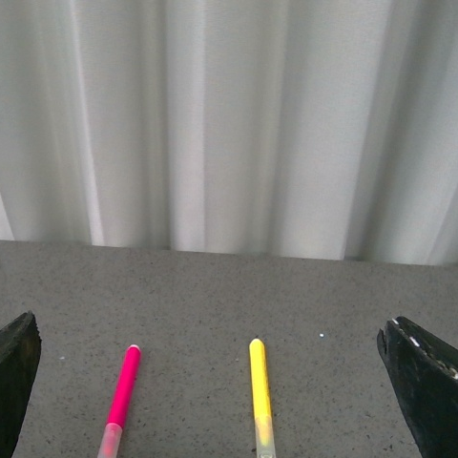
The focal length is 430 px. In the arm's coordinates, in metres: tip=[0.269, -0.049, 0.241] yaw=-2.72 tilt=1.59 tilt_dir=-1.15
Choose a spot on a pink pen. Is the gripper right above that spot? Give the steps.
Pink pen: at (121, 391)
Going straight down, the gripper lands: below the image
Offset right in the image ≈ -0.071 m
Offset up in the image ≈ 0.228 m
Image right, in the arm's axes = (cos(yaw), sin(yaw)) = (cos(-2.72), sin(-2.72)) = (-0.912, -0.409)
Image up, in the arm's axes = (-sin(yaw), cos(yaw)) = (0.409, -0.912)
Move = offset right * image right + offset up * image up = -0.071 * (-0.912, -0.409) + 0.228 * (0.409, -0.912) = (0.158, -0.179) m
Goal = tip + move = (0.269, -0.049) + (0.158, -0.179) = (0.427, -0.228) m
Distance to move = sqrt(0.158^2 + (-0.179)^2) = 0.239 m
Lined up (within 0.02 m)? 0.239 >= 0.02, so no
